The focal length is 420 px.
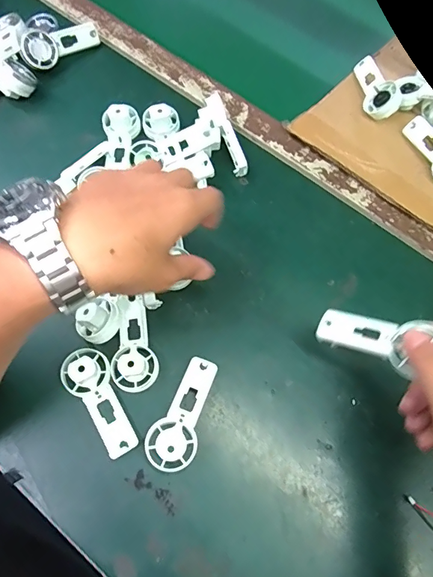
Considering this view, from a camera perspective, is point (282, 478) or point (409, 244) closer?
point (282, 478)

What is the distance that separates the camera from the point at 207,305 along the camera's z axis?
1.295 feet

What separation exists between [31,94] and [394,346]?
1.519 feet

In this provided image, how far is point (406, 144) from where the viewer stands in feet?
1.526

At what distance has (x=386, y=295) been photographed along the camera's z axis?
1.319ft

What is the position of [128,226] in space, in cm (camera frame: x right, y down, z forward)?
(-5.3, -3.8, 25.2)

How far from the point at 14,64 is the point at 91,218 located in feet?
1.069

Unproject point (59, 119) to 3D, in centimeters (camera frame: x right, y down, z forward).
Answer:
(-17.9, -19.3, 47.5)

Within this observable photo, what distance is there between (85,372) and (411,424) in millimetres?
252

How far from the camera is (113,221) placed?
248mm

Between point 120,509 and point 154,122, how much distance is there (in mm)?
377

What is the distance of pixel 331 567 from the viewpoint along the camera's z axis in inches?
12.67

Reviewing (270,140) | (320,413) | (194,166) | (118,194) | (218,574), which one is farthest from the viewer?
(270,140)

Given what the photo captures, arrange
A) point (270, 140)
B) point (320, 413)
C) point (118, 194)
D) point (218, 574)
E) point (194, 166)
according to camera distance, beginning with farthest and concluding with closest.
point (270, 140) → point (194, 166) → point (320, 413) → point (218, 574) → point (118, 194)

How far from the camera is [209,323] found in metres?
0.390

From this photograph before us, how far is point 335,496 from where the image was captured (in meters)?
0.337

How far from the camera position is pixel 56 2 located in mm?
542

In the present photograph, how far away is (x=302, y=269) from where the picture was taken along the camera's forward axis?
1.360ft

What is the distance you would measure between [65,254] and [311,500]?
0.270 m

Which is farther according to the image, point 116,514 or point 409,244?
point 409,244

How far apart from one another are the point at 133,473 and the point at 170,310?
0.142m

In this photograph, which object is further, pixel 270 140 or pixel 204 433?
pixel 270 140

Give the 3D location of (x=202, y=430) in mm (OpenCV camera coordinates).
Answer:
(-12, 120, 352)
